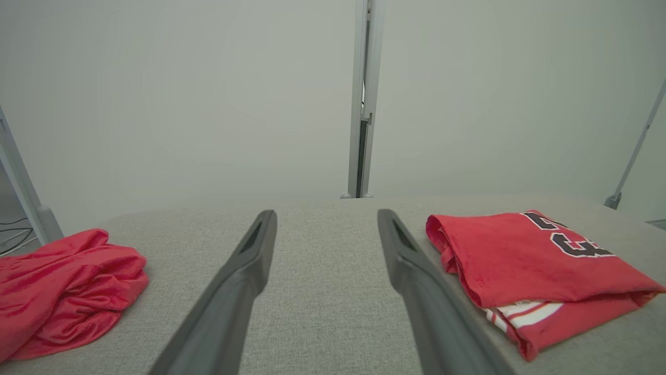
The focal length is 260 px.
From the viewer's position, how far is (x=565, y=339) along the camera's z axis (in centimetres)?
22.7

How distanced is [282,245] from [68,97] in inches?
30.03

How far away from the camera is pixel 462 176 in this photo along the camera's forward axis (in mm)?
889

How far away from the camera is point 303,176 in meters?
0.829

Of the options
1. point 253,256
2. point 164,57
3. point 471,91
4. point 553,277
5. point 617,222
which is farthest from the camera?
point 471,91

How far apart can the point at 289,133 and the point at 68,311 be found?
0.634 metres

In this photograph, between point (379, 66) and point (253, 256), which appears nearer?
point (253, 256)

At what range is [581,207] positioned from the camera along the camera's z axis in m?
0.506

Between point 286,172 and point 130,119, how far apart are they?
17.74 inches

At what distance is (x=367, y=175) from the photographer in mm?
852

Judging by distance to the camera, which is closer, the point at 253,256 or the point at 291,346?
the point at 253,256

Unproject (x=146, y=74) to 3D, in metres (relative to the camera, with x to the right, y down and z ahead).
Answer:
(-0.481, -0.326, 0.649)

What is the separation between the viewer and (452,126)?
80.9 centimetres

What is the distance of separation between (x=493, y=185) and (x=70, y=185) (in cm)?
138.1

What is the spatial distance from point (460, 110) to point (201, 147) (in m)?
0.796

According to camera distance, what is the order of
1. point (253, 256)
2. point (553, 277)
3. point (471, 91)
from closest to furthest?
point (253, 256)
point (553, 277)
point (471, 91)

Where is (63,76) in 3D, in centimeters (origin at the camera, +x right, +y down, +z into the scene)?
(-69.0, -31.6, 61.8)

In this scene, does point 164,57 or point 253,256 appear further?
point 164,57

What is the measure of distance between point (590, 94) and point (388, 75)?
70.5 cm

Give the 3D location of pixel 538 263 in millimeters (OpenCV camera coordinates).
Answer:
(227, 70, 273)

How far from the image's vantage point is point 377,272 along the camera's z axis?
0.305m

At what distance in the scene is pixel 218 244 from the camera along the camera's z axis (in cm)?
35.7

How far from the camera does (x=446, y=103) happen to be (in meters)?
0.775
